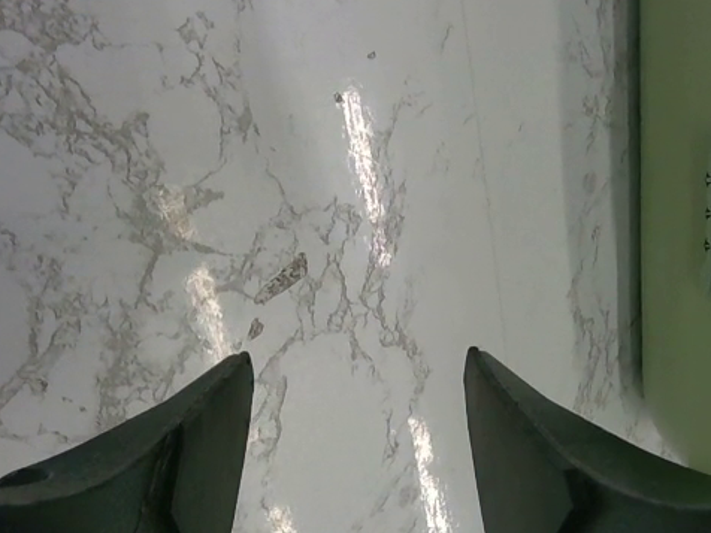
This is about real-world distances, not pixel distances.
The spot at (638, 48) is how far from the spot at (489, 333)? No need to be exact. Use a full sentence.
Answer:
The 3D distance between the spot at (489, 333) and the spot at (638, 48) comes to 18 centimeters.
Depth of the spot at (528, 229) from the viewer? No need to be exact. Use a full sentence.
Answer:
The picture puts the spot at (528, 229) at a depth of 30 centimeters.
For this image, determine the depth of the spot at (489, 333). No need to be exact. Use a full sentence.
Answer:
The range from the camera to the spot at (489, 333) is 30 centimeters.
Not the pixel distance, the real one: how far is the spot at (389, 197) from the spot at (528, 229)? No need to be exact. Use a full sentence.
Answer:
Taking depth into account, the spot at (389, 197) and the spot at (528, 229) are 9 centimeters apart.
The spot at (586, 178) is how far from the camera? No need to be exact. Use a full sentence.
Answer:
The camera sees the spot at (586, 178) at a depth of 32 centimeters.
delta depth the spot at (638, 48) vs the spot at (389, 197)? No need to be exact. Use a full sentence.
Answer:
The spot at (638, 48) is more remote from the camera than the spot at (389, 197) by 8 centimeters.
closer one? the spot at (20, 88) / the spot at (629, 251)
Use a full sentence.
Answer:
Comparing the spot at (20, 88) and the spot at (629, 251), the smaller distance from the camera belongs to the spot at (20, 88).
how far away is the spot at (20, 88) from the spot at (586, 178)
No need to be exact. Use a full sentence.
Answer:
The spot at (20, 88) lies at a distance from the spot at (586, 178) of about 27 centimeters.
